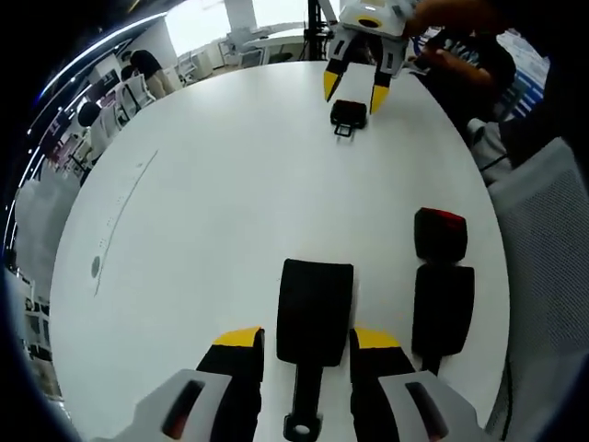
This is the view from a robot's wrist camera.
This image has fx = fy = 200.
Please report the distance between the lens and pixel (370, 167). Use centimetres.
Roughly 20 cm from the viewpoint.
Please report the distance between the lens and pixel (184, 351). Use centimetres.
Roughly 14 cm from the viewpoint.
Please report the distance between the lens and pixel (243, 122). Use centimetres.
Roughly 26 cm from the viewpoint.
Please report the distance between the lens and pixel (409, 98). Use centimetres.
Roughly 28 cm from the viewpoint.
Please report the distance between the lens and pixel (248, 288). Use centimetres.
Roughly 16 cm from the viewpoint.
Please report the distance between the lens and pixel (340, 154). Use centimetres.
Roughly 21 cm from the viewpoint.
For this image, determine the depth of pixel (256, 191). Use centimetres.
Pixel (256, 191) sits about 20 cm away.
